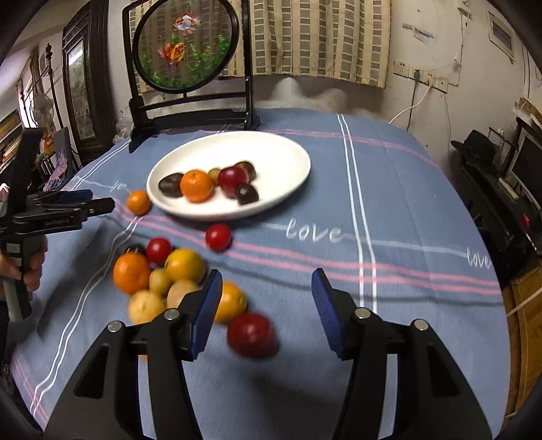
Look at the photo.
| true width of the small red fruit at pixel column 217, row 237 | 0.030 meters |
| the white plate at pixel column 271, row 159 distance from viewpoint | 0.353 meters |
| nearest to cam (the blue striped tablecloth at pixel column 389, row 202|the small red fruit at pixel column 217, row 237) | the small red fruit |
| the loose orange at pixel column 138, row 201 distance from viewpoint | 0.261 meters |
| measured distance the loose orange at pixel column 138, row 201 to the white plate at pixel column 271, row 159 | 0.229 meters |
